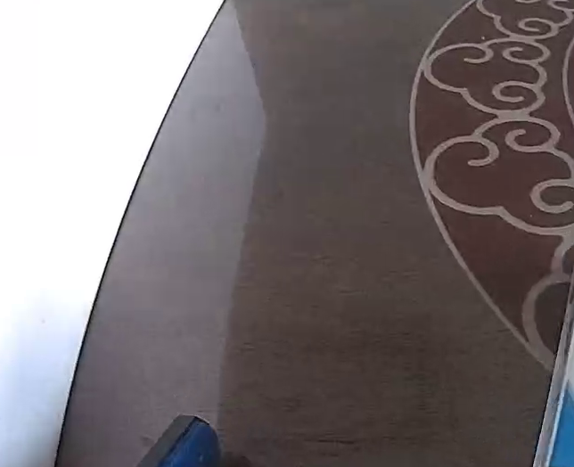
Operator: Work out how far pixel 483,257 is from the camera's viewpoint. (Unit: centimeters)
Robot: Pixel 483,257 sits about 13.0 cm away.
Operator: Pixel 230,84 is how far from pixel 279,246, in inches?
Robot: Approximately 3.6 in.
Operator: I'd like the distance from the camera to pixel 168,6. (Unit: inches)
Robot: Looks like 8.2 in.
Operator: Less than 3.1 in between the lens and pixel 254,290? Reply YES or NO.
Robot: NO
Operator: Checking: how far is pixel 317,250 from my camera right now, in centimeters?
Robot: Roughly 14.7 cm from the viewpoint.
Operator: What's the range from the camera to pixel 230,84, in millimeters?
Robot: It's roughly 214 mm from the lens.
